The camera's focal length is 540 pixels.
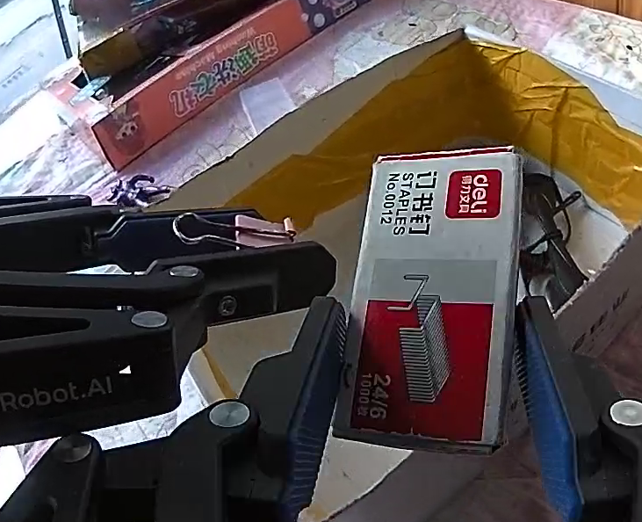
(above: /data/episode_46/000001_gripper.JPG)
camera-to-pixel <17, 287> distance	10 centimeters
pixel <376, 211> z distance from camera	13 centimeters
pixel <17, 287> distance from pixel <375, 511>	16 centimeters
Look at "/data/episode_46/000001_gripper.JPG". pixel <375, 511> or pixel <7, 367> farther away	pixel <375, 511>
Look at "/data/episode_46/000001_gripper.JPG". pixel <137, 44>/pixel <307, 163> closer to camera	pixel <307, 163>
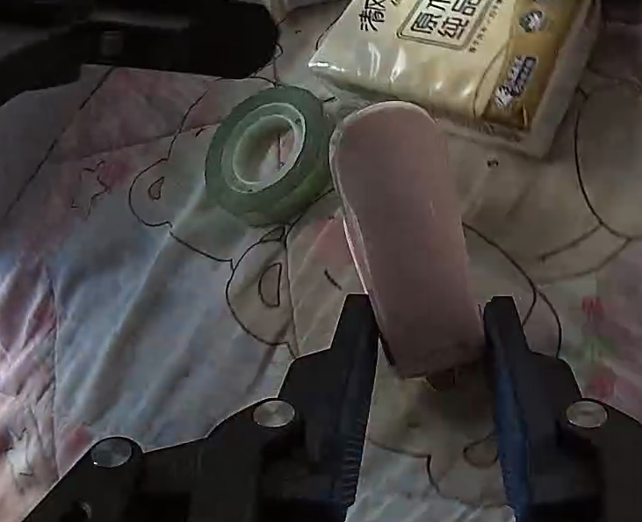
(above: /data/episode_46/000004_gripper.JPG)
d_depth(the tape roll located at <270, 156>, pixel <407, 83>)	4 centimeters
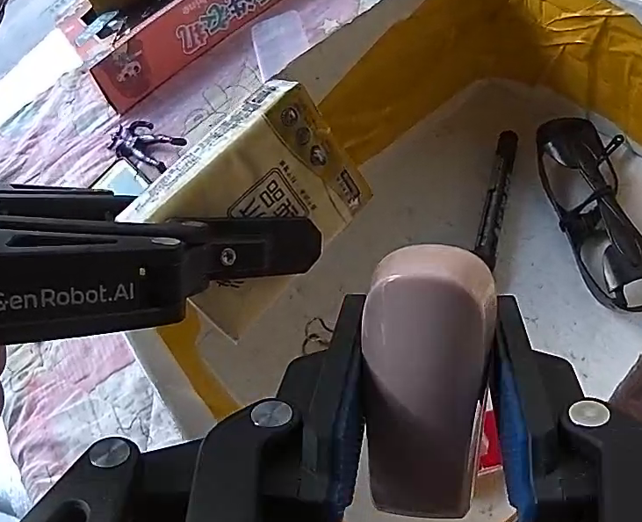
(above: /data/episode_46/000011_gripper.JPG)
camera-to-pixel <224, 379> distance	33 centimeters
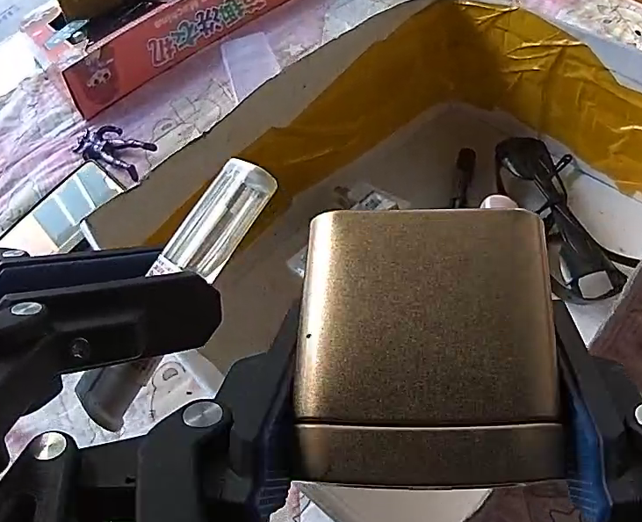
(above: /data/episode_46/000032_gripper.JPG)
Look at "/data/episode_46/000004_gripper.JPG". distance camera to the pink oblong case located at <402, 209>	11 centimeters
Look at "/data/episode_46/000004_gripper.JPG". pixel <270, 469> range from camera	8 centimeters
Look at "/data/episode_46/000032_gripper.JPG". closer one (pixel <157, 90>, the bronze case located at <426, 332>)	the bronze case located at <426, 332>
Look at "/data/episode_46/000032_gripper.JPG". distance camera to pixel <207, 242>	14 centimeters
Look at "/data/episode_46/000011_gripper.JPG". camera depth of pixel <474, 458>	10 centimeters
